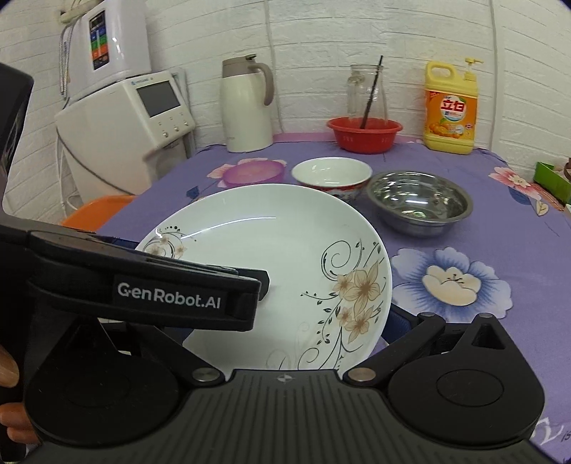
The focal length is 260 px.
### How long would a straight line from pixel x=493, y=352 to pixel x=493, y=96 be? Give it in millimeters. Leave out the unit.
847

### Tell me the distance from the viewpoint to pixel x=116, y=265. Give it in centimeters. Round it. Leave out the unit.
6

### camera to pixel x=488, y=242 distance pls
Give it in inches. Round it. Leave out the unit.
11

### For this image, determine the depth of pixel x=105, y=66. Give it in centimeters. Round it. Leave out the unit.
50

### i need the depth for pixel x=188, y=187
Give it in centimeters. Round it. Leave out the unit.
50

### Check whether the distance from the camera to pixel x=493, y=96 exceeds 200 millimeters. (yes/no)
yes

